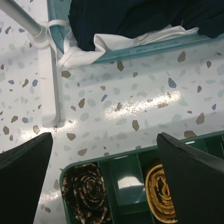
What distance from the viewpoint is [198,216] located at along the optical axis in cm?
8.6

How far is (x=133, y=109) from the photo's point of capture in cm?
35.3

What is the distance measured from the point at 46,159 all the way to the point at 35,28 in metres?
0.288

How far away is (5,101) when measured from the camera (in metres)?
0.392

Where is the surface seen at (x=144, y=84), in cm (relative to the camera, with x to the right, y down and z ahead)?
(6.2, -5.2, 35.5)

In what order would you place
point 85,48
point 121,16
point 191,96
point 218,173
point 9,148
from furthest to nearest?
point 9,148 > point 191,96 > point 85,48 > point 121,16 > point 218,173

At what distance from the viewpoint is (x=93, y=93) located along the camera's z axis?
367 mm

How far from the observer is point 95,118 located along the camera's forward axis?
0.361 metres

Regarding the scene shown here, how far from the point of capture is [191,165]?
3.67 inches

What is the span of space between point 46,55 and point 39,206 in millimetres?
304

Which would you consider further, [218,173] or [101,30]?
[101,30]

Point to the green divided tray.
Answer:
(106, 161)

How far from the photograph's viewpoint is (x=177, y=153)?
110mm

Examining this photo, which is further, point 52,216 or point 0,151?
point 0,151

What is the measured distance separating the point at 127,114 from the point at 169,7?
185 millimetres

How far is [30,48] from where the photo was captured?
39.6cm

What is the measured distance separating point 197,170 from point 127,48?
23.0 cm

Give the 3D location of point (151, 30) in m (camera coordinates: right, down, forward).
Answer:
(0.060, -0.124, 0.284)
